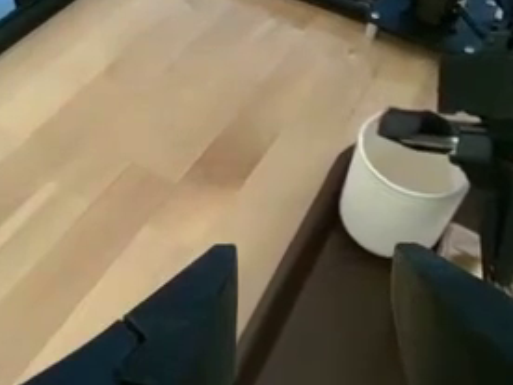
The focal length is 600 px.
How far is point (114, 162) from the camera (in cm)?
52.4
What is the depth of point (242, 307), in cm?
43.9
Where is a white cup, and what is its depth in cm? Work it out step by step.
Position in the image: (413, 203)
Opposite edges: (349, 166), (445, 227)
Span in the image = sqrt((445 - 349)^2 + (227 - 166)^2) = 114 px
Real span: about 8.4 cm
Distance = focal length * real span / span in the image = 600 * 8.4 / 114 = 44.2 cm
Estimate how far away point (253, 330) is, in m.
0.423
